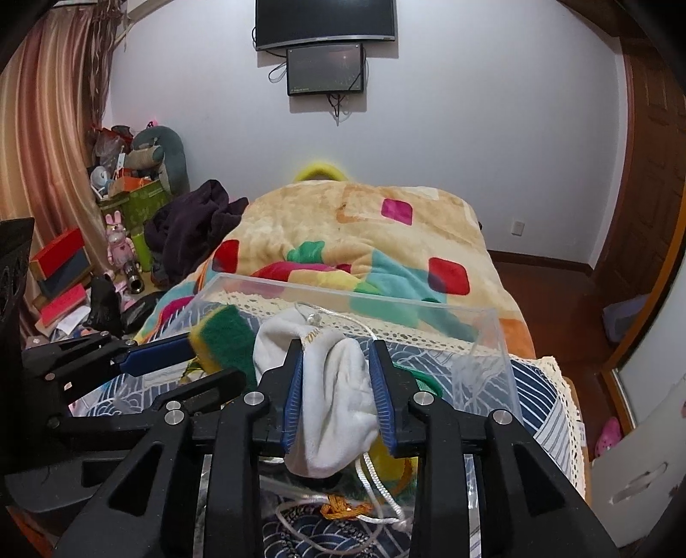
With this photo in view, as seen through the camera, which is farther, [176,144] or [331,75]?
[176,144]

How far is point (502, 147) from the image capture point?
113.1 cm

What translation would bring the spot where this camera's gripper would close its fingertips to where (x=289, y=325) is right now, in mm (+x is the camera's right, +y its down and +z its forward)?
(-24, -16, 1)

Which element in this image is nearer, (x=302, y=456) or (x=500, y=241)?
(x=302, y=456)

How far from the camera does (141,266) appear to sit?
0.851 meters

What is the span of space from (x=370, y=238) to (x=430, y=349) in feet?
1.122

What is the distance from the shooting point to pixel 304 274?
404mm

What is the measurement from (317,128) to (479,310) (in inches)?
54.48

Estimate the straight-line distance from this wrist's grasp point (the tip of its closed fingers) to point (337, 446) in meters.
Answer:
0.047

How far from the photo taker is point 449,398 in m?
0.206

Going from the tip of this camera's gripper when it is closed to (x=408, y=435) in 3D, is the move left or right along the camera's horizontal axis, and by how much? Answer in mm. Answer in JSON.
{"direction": "right", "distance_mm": 20}

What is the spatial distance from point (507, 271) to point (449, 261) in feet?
4.179

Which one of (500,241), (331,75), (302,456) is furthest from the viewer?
(500,241)

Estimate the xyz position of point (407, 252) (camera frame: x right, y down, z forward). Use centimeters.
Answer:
(14.8, -6.7, 52.6)

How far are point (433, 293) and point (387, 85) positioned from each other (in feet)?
3.968

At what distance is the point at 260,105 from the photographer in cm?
119.1

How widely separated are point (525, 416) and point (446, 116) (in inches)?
56.63

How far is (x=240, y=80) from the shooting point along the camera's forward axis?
1097 millimetres

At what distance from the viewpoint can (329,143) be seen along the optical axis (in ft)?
4.266

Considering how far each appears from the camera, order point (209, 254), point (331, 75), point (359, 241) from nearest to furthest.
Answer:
point (359, 241) → point (209, 254) → point (331, 75)

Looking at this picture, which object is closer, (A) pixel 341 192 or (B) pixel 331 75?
(A) pixel 341 192

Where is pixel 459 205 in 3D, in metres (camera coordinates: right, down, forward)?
(0.368, -0.235, 0.703)

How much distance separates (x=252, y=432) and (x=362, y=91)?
4.673 feet

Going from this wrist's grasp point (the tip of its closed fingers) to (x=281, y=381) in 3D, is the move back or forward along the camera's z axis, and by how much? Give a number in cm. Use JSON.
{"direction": "back", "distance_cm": 4.2}

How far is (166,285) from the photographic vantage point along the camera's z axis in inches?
28.63

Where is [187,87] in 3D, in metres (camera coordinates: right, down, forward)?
(-0.921, -1.225, 1.108)

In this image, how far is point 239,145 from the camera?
1.342m
